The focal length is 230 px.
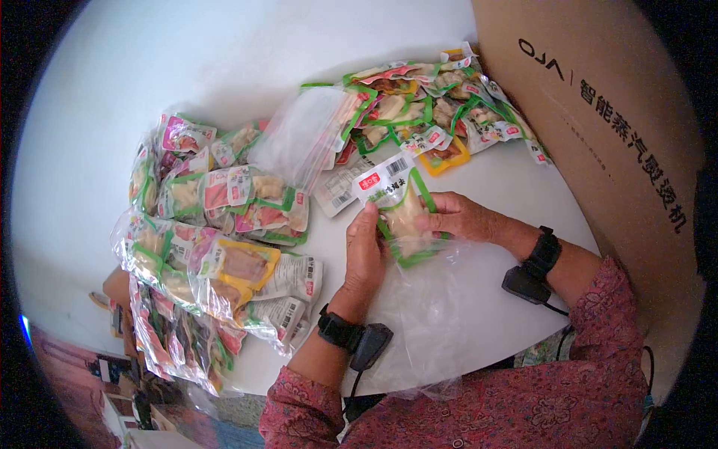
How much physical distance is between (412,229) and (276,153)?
0.28m

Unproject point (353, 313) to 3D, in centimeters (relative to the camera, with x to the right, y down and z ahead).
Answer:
(-1.1, 11.2, 27.5)

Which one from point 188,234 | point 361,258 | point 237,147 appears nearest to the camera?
point 361,258

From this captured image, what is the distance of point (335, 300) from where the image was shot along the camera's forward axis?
0.930 ft

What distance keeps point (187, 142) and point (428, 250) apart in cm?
54.2

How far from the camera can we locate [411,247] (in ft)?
0.96

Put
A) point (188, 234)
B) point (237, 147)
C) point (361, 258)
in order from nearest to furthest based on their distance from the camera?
point (361, 258)
point (188, 234)
point (237, 147)

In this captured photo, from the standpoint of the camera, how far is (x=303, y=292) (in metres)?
0.32

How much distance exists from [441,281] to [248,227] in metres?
0.32

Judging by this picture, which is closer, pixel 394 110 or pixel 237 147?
pixel 394 110

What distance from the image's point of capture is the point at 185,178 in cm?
36.6

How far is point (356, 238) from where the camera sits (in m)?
0.28

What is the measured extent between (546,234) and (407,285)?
0.20 m

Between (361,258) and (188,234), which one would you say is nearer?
(361,258)

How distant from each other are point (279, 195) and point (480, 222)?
12.55 inches

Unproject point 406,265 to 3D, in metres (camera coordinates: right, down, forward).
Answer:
(0.061, 0.056, 0.308)

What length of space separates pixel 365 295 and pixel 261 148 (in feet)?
1.08

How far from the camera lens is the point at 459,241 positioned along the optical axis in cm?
26.6

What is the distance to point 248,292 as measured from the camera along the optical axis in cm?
29.1

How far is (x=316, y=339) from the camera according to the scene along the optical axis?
0.888 feet

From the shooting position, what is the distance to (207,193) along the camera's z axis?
0.34 metres

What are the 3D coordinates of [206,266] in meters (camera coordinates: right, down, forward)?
(-0.248, 0.067, 0.300)
